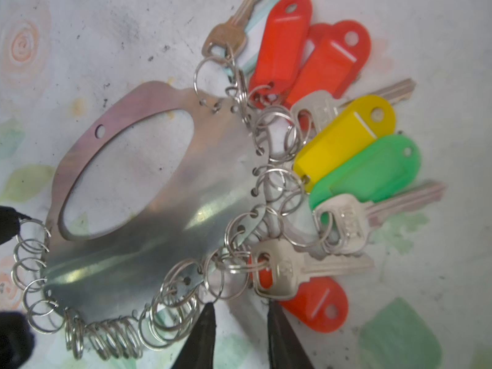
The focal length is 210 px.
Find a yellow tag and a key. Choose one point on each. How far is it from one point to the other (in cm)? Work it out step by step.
Yellow tag: pixel (354, 129), depth ≈ 9.0 cm
Key: pixel (295, 267), depth ≈ 9.7 cm
Offset across the image ≈ 6.3 cm
Depth offset = 9.7 - 9.0 = 0.7 cm
Distance = sqrt(offset across the image^2 + depth offset^2) = sqrt(6.3^2 + 0.7^2) = 6.3 cm
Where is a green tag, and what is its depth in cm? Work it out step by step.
Pixel: (379, 172)
Edges: (351, 158), (380, 200)
Size in the image = sqrt((380 - 351)^2 + (200 - 158)^2) = 51 px
Actual size ≈ 2.1 cm
Depth = focal length * actual size / size in the image = 210 * 2.1 / 51 = 8.6 cm
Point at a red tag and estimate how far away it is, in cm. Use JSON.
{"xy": [288, 18], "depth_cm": 9.9}
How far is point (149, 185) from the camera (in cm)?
12.5
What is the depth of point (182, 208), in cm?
11.8
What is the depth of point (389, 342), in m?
0.088
